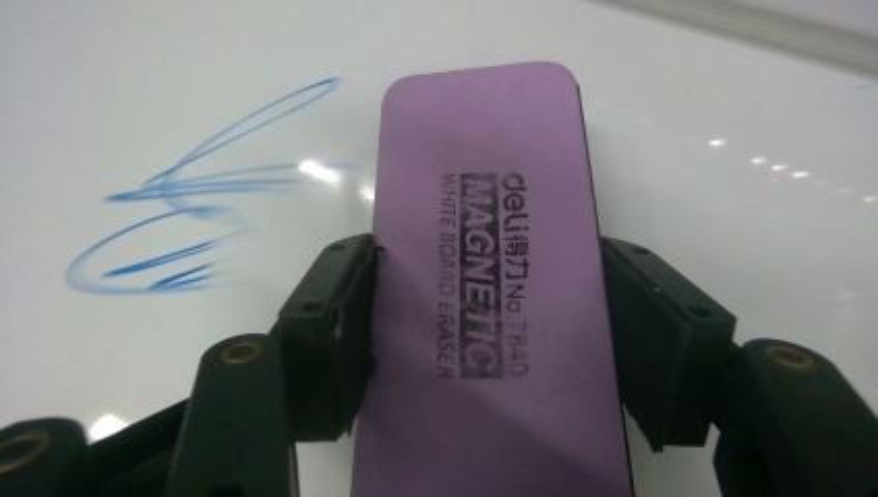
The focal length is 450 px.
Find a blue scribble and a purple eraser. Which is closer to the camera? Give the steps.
Blue scribble: at (168, 189), depth: about 14.6 cm
Purple eraser: at (489, 421), depth: about 7.6 cm
Depths: 7.6 < 14.6
Closer to the camera: purple eraser
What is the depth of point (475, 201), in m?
0.089
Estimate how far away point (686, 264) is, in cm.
12.5
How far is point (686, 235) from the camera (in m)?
0.128
